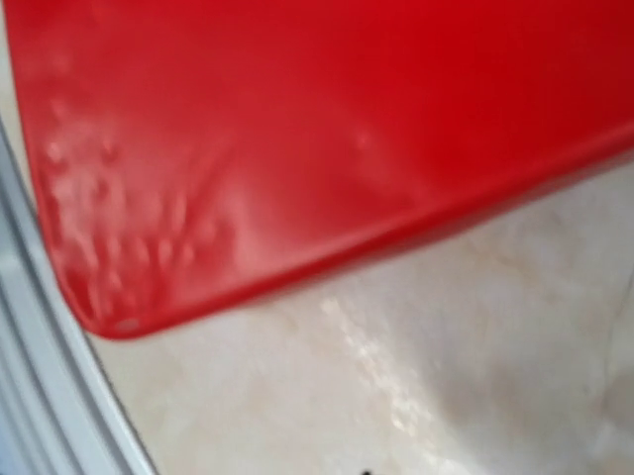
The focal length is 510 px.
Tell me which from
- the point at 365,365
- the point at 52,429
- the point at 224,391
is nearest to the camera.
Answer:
the point at 365,365

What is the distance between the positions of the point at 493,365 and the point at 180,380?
11.3cm

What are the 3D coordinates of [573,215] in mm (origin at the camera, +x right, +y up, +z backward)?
(69, 6, -125)

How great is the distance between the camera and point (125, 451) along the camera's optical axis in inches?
7.66

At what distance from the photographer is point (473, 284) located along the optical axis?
5.35 inches

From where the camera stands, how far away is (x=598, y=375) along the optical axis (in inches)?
4.73

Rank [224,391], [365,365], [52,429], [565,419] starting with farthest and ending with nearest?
[52,429], [224,391], [365,365], [565,419]

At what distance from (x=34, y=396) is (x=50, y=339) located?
3.2 centimetres

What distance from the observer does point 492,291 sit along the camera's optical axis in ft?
0.438

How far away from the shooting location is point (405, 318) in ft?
0.473

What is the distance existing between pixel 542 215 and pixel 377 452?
0.085 m

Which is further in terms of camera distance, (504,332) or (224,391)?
(224,391)

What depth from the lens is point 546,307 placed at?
0.127 metres

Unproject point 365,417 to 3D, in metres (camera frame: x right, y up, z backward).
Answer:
(0.016, -0.055, -0.149)

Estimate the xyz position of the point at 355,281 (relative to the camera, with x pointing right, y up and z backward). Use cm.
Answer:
(1.3, -1.3, -15.2)

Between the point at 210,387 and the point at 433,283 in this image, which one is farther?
the point at 210,387

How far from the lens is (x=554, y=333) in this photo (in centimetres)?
12.6

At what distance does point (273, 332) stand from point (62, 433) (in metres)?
0.128

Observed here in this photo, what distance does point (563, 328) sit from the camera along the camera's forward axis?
0.125 meters

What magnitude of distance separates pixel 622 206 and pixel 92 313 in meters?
0.138

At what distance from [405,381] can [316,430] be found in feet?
0.115

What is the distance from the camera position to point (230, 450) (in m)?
0.171

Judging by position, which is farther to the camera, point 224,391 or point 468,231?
point 224,391
